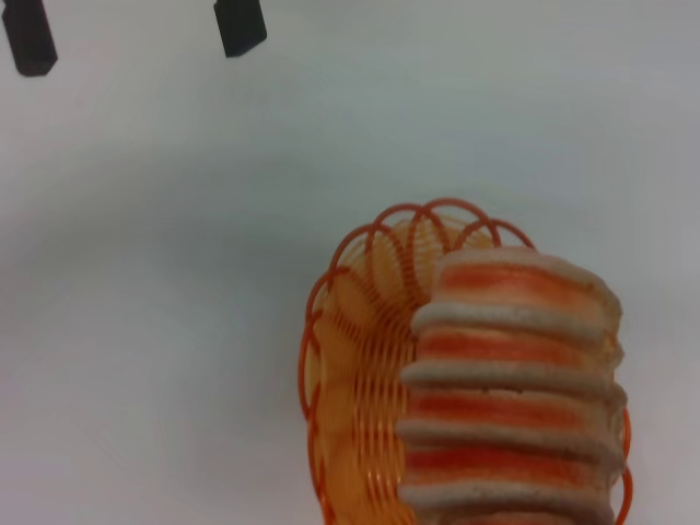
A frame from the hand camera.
**What's the distance to pixel (x=280, y=477) from the camera position?**
285 millimeters

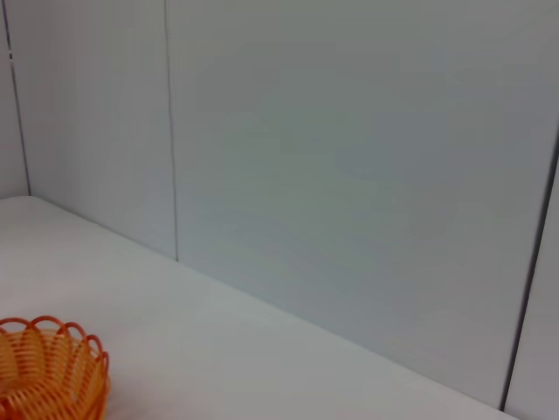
**What's the distance to pixel (x=72, y=192) from the camera position?**
783 millimeters

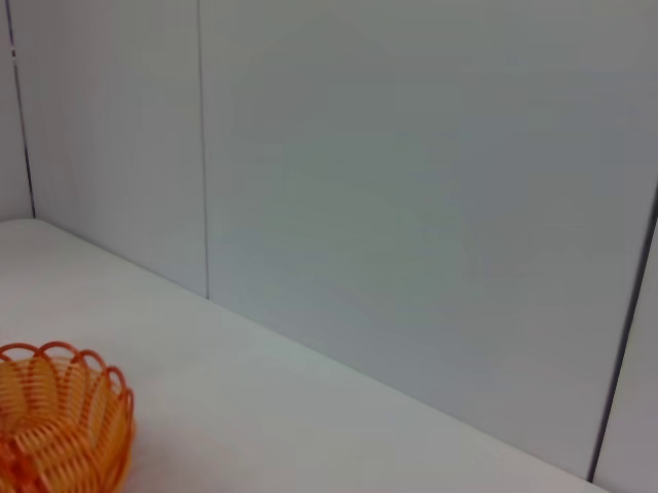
**What's the distance to pixel (x=104, y=342) from the camera position?**
552 millimeters

